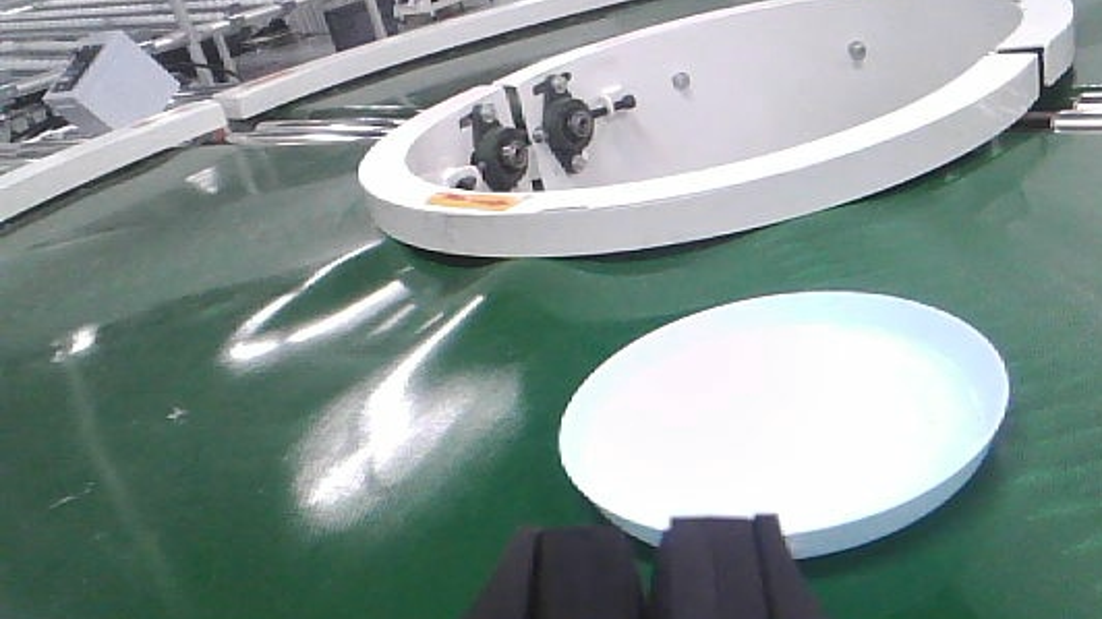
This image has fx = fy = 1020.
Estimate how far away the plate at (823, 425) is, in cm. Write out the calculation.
Physical size ≈ 17.6 cm
Opposite edges: (562, 425), (997, 425)
Apparent size = 997 - 562 = 435 px
Distance from the camera = focal length × physical size / apparent size = 1020 × 17.6 / 435 = 41.3 cm
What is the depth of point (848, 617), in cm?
32.9
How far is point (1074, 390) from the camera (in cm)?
41.4
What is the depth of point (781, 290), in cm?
55.2
